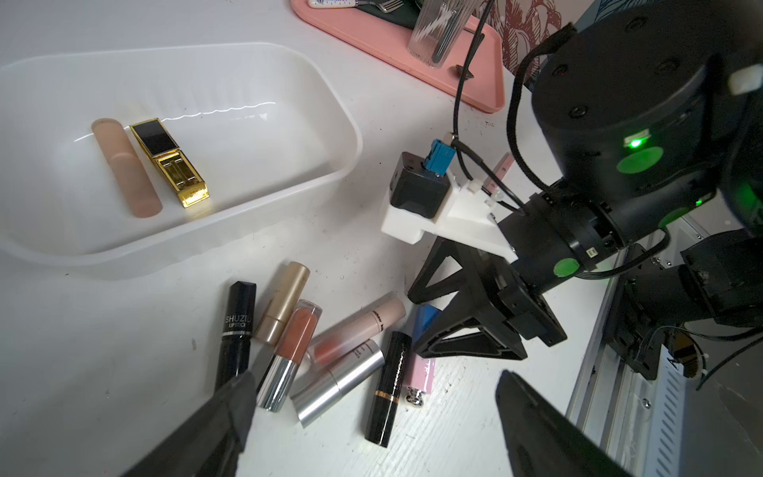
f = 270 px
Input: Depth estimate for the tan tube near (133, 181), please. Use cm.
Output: 21.7 centimetres
